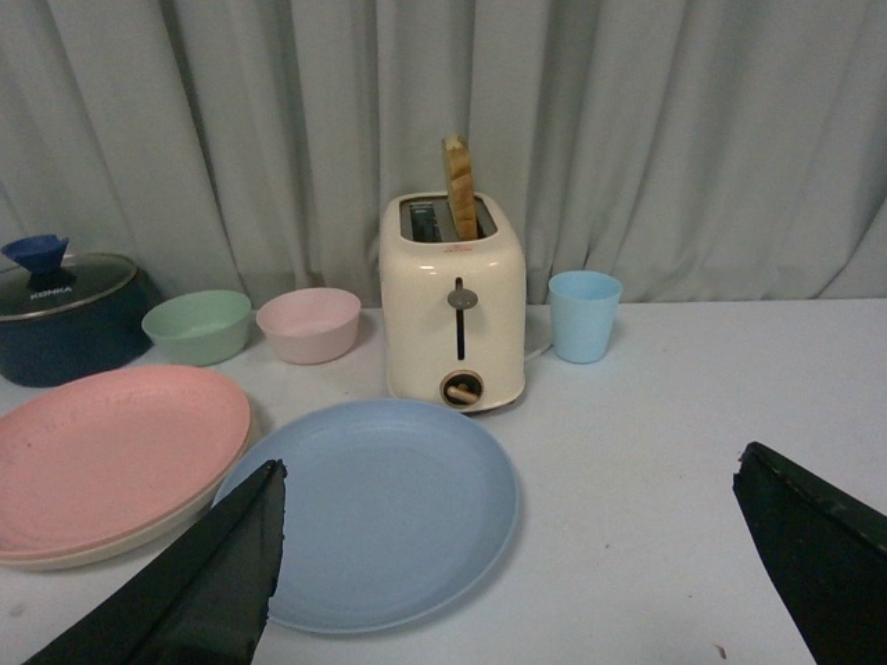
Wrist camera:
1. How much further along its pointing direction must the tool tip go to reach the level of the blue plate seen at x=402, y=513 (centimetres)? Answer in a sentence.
Projected onto the approach axis, the distance from the fingertips to the blue plate seen at x=402, y=513 comes to 22.3cm.
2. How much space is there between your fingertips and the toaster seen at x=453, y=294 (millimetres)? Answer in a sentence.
Measured from the fingertips, the toaster seen at x=453, y=294 is 355mm away.
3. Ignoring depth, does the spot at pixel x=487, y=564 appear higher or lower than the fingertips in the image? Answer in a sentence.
In the image, the spot at pixel x=487, y=564 appears lower than the fingertips.
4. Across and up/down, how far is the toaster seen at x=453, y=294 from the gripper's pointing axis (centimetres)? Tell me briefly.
It's 0.1cm left and 12.4cm down in the gripper's frame.
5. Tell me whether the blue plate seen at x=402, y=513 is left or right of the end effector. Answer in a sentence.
Relative to the gripper, the blue plate seen at x=402, y=513 is on the left.
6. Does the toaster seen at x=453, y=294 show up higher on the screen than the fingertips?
Yes.
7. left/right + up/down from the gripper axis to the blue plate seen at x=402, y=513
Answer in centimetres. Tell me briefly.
Go 4.0cm left and 25.7cm down.
